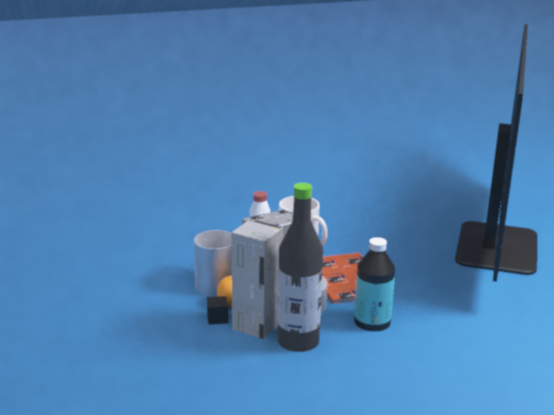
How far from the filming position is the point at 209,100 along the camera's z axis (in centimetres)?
282.0

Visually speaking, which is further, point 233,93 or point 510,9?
point 510,9

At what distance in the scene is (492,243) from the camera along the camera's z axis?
5.924 feet

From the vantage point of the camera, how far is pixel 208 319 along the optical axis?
1.53 m

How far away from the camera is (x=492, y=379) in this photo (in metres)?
1.39

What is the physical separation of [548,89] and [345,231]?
1453 mm

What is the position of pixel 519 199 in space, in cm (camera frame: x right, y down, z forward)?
(61.1, -2.1, 208.8)

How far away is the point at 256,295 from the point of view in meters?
1.46

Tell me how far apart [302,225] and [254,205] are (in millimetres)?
406

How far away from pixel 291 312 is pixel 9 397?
1.580ft

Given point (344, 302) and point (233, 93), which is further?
point (233, 93)

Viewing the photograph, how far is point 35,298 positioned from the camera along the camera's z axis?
1613 mm

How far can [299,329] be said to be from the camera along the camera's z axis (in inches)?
56.71

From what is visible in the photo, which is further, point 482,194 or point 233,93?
point 233,93

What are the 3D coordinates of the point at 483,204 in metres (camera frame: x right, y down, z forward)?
(0.512, -0.008, 2.056)

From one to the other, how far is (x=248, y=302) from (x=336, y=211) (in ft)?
1.92

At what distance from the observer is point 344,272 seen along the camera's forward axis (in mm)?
1707
